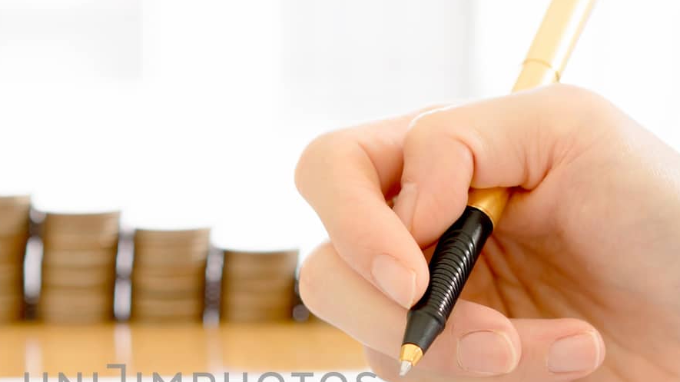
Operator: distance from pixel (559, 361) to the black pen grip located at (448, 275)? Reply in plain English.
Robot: Approximately 4.0cm.
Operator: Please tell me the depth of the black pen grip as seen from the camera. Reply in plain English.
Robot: It's about 39.9cm away.
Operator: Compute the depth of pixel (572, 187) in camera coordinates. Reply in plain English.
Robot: Maybe 41.9cm.
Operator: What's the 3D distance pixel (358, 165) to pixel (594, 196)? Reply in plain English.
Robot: roughly 5.8cm
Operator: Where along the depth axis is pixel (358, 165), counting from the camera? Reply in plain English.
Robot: I'd say 42.4cm.
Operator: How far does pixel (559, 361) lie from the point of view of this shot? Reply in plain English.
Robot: I'd estimate 41.8cm.
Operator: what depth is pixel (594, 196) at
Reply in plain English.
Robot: Depth: 41.8cm.
